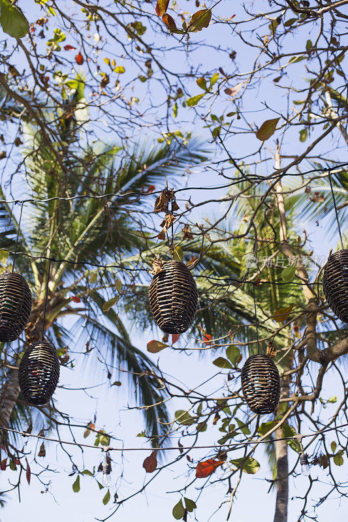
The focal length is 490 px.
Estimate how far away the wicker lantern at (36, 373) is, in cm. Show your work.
Edge pixels: (38, 341), (38, 405)
Actual size ≈ 28.8 cm
Size in pixels = 405 - 341 = 64 px
Distance = focal length * actual size / size in pixels = 490 * 28.8 / 64 = 220.5 cm
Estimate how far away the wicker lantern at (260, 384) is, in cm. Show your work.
Edge pixels: (258, 353), (262, 414)
Actual size ≈ 27.3 cm
Size in pixels = sqrt((262 - 258)^2 + (414 - 353)^2) = 61 px
Distance = focal length * actual size / size in pixels = 490 * 27.3 / 61 = 219.3 cm
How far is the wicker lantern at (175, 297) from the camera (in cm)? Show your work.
Edge pixels: (168, 260), (177, 334)
Actual size ≈ 27.8 cm
Size in pixels = sqrt((177 - 168)^2 + (334 - 260)^2) = 75 px
Distance = focal length * actual size / size in pixels = 490 * 27.8 / 75 = 181.6 cm
